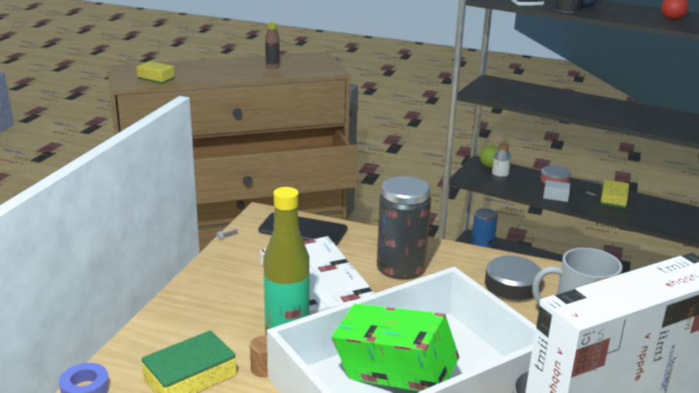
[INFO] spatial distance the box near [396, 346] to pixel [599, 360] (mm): 287
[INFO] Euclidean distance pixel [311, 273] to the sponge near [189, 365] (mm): 273
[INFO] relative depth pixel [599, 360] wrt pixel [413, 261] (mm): -522
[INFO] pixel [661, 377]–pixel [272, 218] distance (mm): 775
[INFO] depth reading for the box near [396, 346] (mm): 962
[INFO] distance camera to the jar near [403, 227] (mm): 1224
